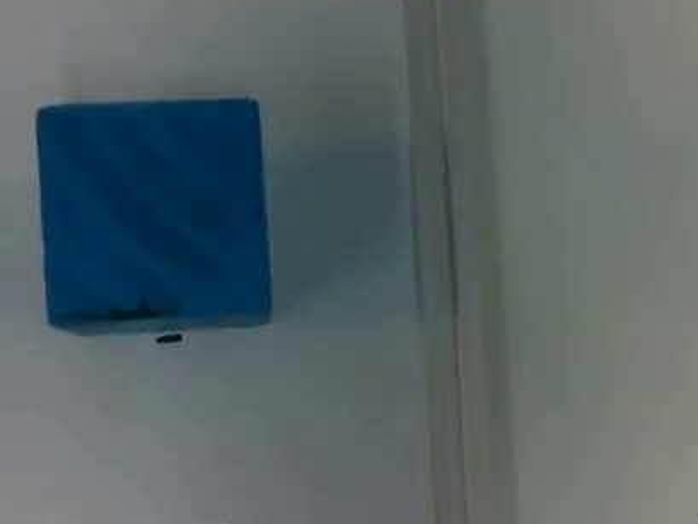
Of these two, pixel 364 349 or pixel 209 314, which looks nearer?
pixel 209 314

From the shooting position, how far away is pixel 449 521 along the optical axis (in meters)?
0.278

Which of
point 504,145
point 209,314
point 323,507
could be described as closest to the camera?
point 209,314

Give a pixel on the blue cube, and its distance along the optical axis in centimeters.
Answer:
[156,214], 23.3 centimeters

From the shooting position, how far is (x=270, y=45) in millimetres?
294

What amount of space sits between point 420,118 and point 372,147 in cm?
1.6

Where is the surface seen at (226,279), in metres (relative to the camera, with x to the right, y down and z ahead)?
(-0.027, 0.004, 0.233)

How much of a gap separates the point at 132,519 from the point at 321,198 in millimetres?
100

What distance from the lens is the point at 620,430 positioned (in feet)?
0.943

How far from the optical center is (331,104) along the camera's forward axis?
11.51 inches

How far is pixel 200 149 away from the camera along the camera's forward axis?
236 millimetres

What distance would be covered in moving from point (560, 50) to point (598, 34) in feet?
0.040

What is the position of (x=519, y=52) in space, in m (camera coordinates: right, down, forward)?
(0.049, -0.060, 0.301)

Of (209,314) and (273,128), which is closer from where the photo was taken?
(209,314)

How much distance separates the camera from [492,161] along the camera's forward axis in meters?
0.296

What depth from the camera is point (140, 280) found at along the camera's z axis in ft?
0.757

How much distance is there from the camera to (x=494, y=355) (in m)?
0.287
